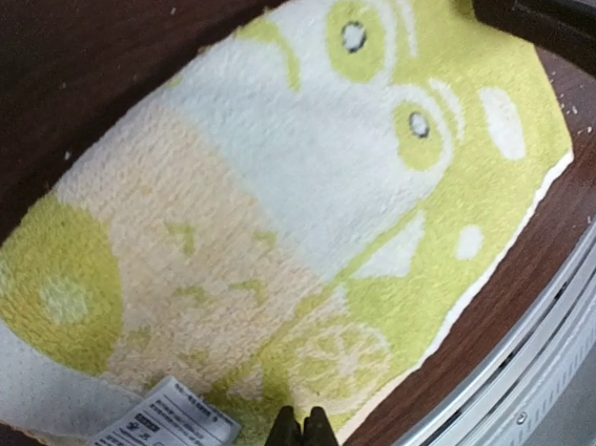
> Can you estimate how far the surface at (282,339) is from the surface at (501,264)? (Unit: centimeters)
In the real scene, the surface at (501,264) and the surface at (282,339) are separated by 12.4 centimeters, point to point.
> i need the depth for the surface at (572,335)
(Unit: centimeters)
Along the camera's viewing axis, the surface at (572,335) is 21.1 centimeters out.
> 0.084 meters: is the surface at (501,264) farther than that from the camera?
Yes.
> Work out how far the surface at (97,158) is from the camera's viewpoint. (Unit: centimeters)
The surface at (97,158) is at a depth of 6.8 centimeters.
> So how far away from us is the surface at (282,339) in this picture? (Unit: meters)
The surface at (282,339) appears at a camera distance of 0.092 meters.
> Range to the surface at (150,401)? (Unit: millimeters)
The estimated depth of the surface at (150,401) from the camera is 75 millimeters.
